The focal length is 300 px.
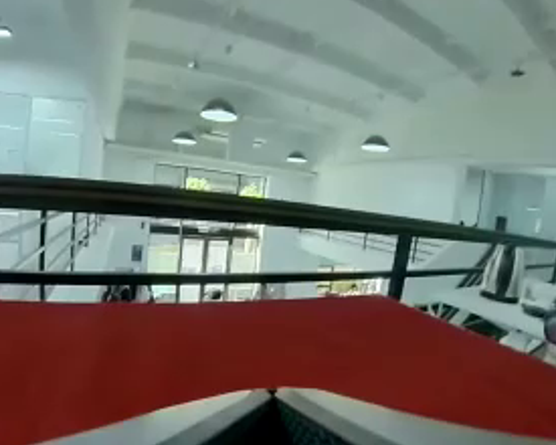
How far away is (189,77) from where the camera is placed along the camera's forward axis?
5.96 metres

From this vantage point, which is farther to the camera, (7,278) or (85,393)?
(7,278)

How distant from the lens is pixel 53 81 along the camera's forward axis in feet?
13.19

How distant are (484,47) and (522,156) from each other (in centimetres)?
187.3

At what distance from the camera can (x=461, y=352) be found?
23.14 inches

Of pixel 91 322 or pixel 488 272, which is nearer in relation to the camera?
pixel 91 322

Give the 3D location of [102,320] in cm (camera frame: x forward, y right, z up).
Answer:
(53.9, -35.1, -19.5)

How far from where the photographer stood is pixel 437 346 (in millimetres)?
612

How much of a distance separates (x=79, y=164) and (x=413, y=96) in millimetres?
6426

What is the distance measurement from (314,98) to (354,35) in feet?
6.71

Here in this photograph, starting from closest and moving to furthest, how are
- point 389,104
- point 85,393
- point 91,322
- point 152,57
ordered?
point 85,393, point 91,322, point 152,57, point 389,104

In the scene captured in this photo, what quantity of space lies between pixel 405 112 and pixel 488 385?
692.7 centimetres

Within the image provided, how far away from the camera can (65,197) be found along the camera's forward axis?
2.054 feet

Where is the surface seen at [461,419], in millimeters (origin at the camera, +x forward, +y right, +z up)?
(366, 276, -287)

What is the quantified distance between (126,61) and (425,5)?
16.381 feet

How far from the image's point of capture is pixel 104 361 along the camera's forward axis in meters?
0.41

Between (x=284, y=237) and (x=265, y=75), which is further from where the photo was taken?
(x=284, y=237)

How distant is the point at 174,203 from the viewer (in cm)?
75.1

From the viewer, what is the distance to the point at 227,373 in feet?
1.45

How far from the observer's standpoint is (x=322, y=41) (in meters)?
4.67

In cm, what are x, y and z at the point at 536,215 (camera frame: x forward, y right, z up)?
(532.6, 536.4, 20.7)

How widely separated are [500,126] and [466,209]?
72.99 inches

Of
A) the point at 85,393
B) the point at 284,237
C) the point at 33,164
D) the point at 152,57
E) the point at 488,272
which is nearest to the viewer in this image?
the point at 85,393
